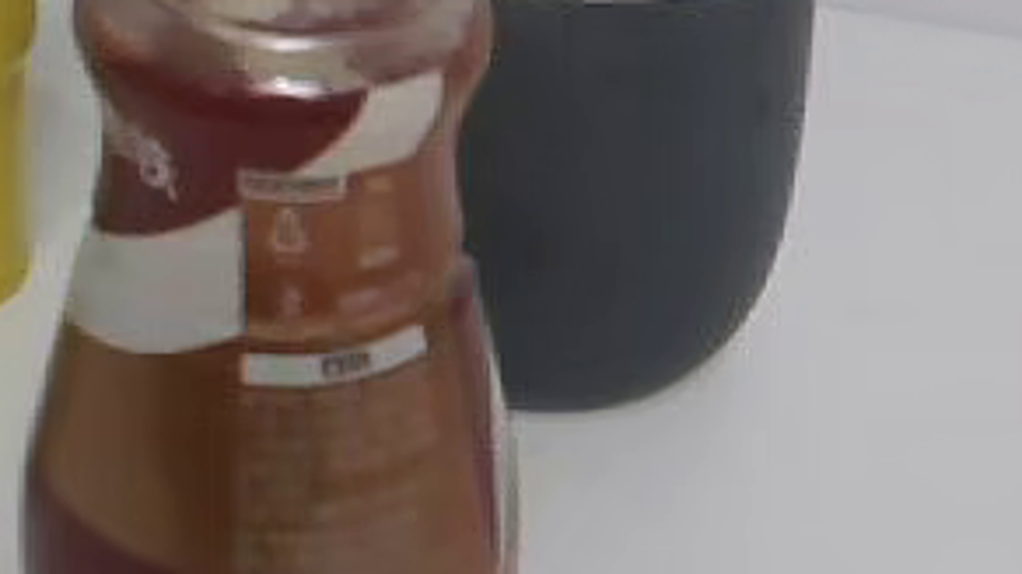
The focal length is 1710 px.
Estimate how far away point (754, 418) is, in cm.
31.6
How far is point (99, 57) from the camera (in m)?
0.145
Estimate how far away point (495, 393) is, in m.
0.180
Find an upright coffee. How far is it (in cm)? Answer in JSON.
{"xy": [271, 418], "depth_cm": 15.7}
